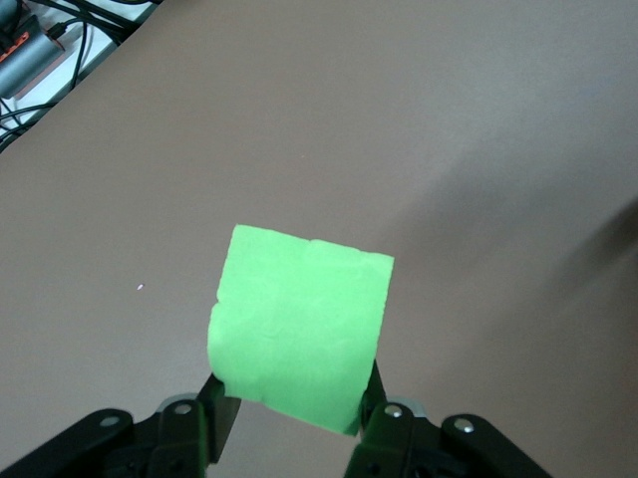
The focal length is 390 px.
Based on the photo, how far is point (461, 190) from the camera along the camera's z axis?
404mm

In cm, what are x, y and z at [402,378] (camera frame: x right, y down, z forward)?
(8.3, 14.1, 40.0)

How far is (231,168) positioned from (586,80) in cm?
38.6

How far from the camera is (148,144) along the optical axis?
44.6cm

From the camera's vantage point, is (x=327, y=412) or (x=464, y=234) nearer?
(x=327, y=412)

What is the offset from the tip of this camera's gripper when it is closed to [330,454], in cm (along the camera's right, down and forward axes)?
(1.9, 16.0, 23.9)

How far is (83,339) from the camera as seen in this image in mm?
441

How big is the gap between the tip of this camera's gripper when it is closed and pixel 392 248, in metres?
0.265

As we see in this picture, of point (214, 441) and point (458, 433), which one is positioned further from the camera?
point (214, 441)

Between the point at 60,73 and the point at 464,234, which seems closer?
the point at 464,234

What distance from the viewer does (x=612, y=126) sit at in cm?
39.1

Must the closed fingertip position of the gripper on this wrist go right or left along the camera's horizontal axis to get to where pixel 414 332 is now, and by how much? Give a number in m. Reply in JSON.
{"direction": "right", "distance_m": 0.106}

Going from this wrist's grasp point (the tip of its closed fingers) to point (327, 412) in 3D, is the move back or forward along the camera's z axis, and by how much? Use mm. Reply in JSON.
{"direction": "back", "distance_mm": 41}

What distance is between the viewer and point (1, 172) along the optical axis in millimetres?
464

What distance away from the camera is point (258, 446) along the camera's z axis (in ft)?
1.352

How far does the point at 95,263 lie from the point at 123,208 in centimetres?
7.1

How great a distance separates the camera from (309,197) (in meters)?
0.422

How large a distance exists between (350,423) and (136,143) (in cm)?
43.3

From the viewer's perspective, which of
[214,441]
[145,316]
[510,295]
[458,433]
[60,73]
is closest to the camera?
[458,433]

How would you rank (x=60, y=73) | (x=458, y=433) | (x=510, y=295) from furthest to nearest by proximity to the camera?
(x=60, y=73) → (x=510, y=295) → (x=458, y=433)

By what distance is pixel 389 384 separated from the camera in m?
0.401

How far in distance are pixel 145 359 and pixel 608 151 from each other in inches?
21.30

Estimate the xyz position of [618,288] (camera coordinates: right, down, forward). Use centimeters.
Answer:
(29.5, 4.5, 38.1)

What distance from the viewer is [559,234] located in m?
0.390

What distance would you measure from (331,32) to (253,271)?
385mm

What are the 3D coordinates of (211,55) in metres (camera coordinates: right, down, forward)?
(-0.128, -0.218, 0.444)

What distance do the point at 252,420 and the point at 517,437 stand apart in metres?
0.273
